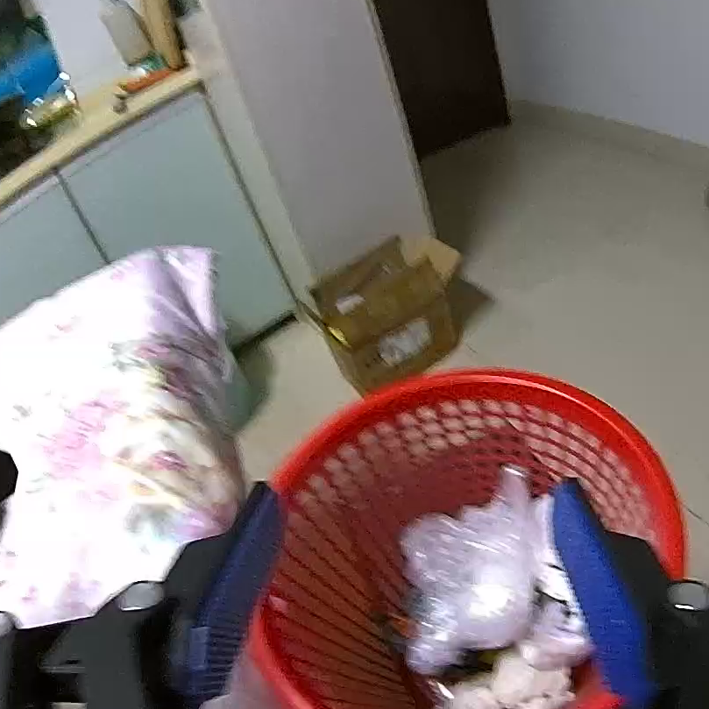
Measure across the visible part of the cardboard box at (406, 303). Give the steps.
Physical size ≈ 31.2 cm
Opposite edges: (330, 348), (453, 276)
Size in pixels = √((453 − 330)² + (348 − 276)²) = 143 px
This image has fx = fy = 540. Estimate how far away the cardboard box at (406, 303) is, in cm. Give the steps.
Depth = focal length × physical size ÷ size in pixels = 540 × 31.2 ÷ 143 = 117.8 cm
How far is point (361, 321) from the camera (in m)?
1.106
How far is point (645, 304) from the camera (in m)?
1.256
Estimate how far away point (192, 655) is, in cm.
6.6
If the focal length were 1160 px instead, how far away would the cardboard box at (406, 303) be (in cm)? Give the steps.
Depth = focal length × physical size ÷ size in pixels = 1160 × 31.2 ÷ 143 = 253.1 cm
